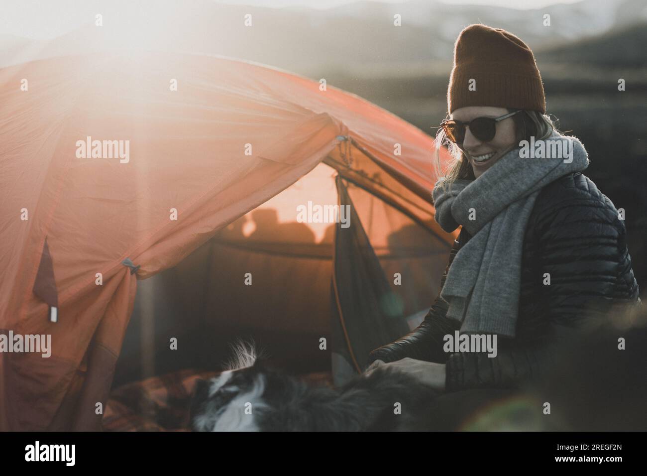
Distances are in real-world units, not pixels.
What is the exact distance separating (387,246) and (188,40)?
5254 millimetres

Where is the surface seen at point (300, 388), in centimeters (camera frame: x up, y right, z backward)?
(-39, -6, -161)

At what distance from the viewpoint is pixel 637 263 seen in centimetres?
352

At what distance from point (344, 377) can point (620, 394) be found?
1292mm

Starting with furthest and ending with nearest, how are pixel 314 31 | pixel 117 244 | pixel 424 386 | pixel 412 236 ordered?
pixel 314 31 → pixel 412 236 → pixel 117 244 → pixel 424 386

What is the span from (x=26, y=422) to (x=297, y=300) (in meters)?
1.47

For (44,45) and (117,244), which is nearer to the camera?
(117,244)

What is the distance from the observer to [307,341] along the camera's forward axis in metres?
2.92

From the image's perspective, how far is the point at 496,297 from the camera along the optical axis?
143cm

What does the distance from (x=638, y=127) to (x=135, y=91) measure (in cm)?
499

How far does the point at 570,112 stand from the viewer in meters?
6.07

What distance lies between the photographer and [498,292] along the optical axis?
1.43m

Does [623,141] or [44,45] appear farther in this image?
[623,141]

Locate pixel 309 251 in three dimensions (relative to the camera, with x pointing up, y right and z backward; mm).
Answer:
(-65, -67, -3061)

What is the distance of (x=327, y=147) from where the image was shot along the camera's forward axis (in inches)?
86.4

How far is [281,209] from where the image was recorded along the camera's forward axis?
3086 millimetres

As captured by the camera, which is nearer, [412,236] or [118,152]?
[118,152]

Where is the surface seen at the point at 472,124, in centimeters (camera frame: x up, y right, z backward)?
(27, 36, -150)

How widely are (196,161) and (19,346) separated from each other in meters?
0.79

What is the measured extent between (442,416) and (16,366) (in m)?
1.16

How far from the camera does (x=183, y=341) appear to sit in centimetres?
285

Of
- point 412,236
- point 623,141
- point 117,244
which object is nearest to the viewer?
point 117,244

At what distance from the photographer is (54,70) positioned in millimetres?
2609
